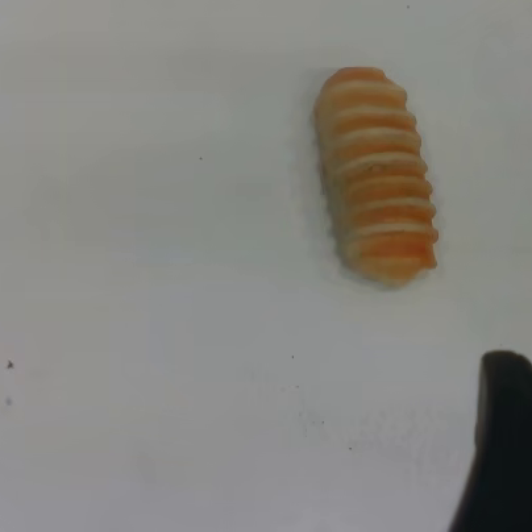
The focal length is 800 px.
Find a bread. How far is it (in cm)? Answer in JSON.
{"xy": [369, 142], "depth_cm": 49.4}
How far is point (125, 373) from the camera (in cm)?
45.3
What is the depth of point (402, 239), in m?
0.473
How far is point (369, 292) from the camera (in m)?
0.497
